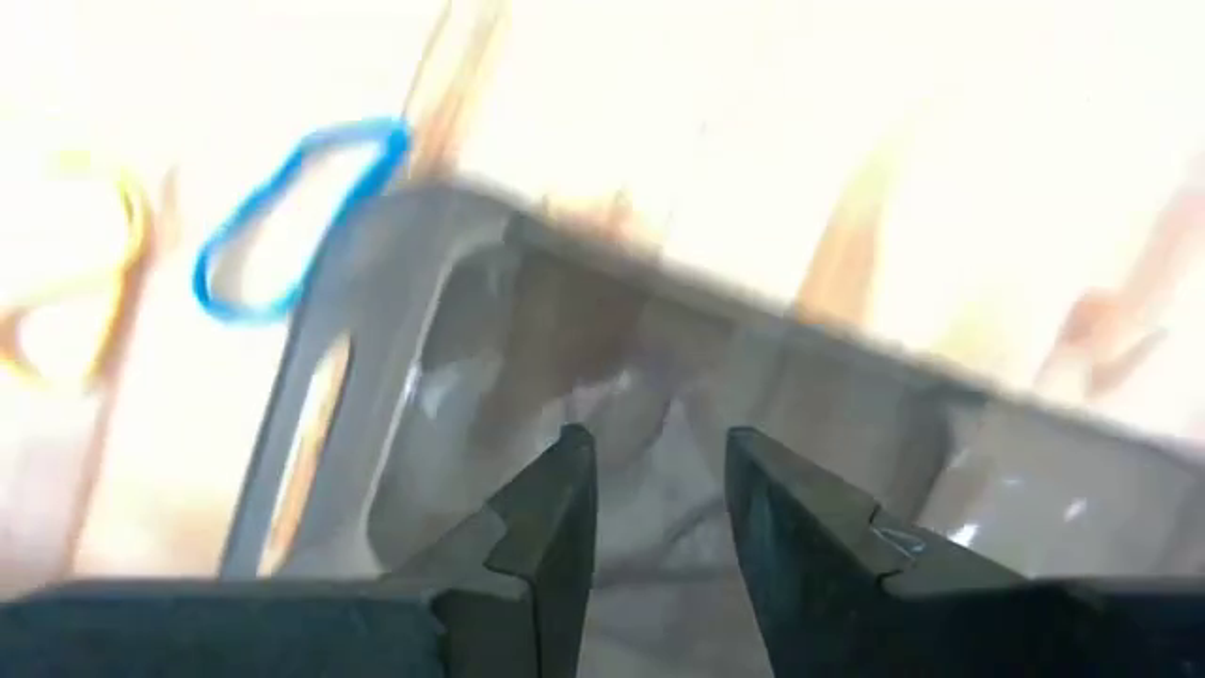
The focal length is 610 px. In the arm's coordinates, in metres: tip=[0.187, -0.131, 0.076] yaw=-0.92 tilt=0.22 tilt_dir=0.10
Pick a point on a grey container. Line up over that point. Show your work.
Grey container: pixel (567, 339)
Where the gripper would land: (609, 361)
Offset right in the picture: about -0.012 m
Offset up in the picture: about 0.007 m
Picture right, in the arm's axes = (cos(yaw), sin(yaw)) = (cos(-0.92), sin(-0.92)) = (0.606, -0.796)
Picture up, in the arm's axes = (-sin(yaw), cos(yaw)) = (0.796, 0.606)
Move = offset right * picture right + offset up * picture up = -0.012 * (0.606, -0.796) + 0.007 * (0.796, 0.606) = (-0.002, 0.014) m
Target = tip + move = (0.187, -0.131) + (-0.002, 0.014) = (0.185, -0.117) m
Distance to move = sqrt((-0.002)^2 + 0.014^2) = 0.014 m
Lined up to begin with (within 0.02 m)? 0.014 < 0.02, so yes
